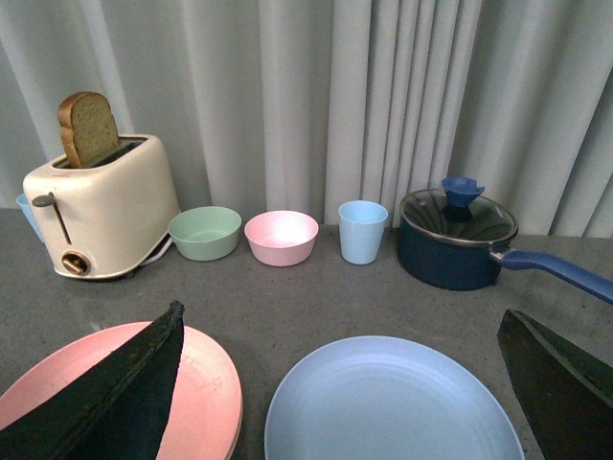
Prompt: Camera-to-point column 69, row 225 range?
1. 28.6 centimeters
2. 49.4 centimeters
3. 16.6 centimeters
4. 85.1 centimeters
Response: 2.

Prompt: Of point column 489, row 102 and the dark blue lidded pot at column 455, row 235, is the latter farther from the camera?
1. Yes
2. No
Response: 2.

Prompt: Give me the range from the camera to the light blue plate at column 393, row 407.
1. 23.9 centimeters
2. 37.9 centimeters
Response: 2.

Prompt: Need to know the nearer one: point column 536, row 309 or the pink plate at column 206, row 388.
1. the pink plate at column 206, row 388
2. point column 536, row 309
Response: 1.

Prompt: Range to point column 50, row 310?
1. 28.9 centimeters
2. 50.7 centimeters
Response: 2.

